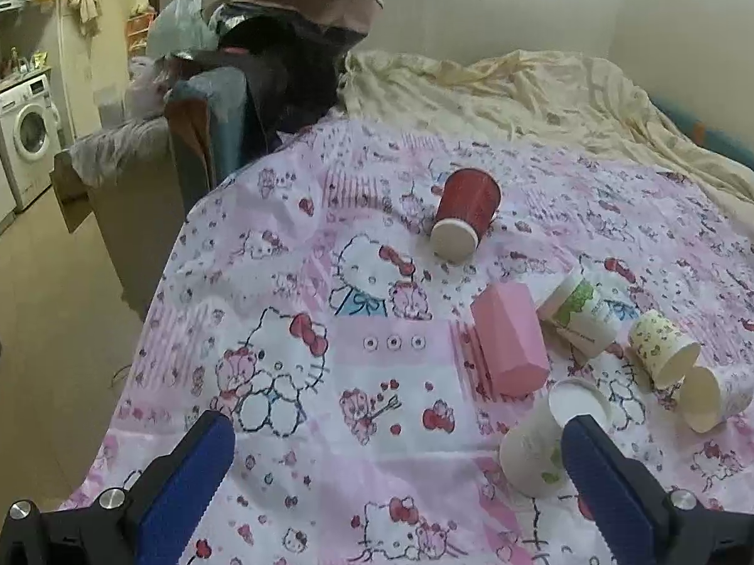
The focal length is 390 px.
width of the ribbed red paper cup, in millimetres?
about 70 mm

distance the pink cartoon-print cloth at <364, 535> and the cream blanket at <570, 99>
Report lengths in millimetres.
about 1572 mm

